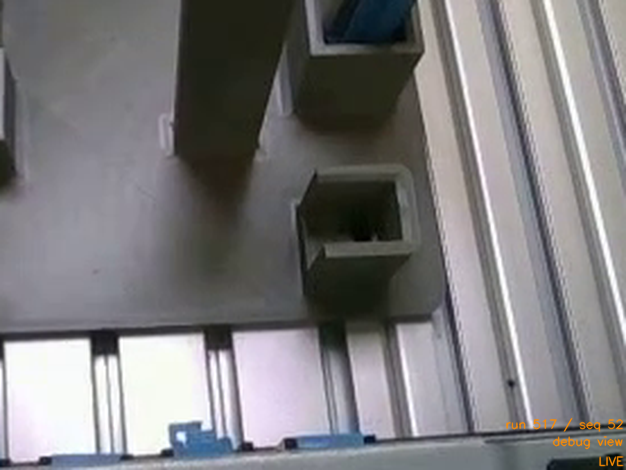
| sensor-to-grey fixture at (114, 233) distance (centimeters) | 31 |
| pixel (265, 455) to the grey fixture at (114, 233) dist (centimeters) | 19 |
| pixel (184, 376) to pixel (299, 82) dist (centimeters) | 11 |
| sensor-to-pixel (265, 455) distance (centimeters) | 13 |
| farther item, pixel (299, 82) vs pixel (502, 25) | pixel (502, 25) |
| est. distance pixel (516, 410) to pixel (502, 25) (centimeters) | 15 |
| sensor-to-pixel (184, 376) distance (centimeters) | 30 |
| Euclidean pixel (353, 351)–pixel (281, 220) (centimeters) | 5 |
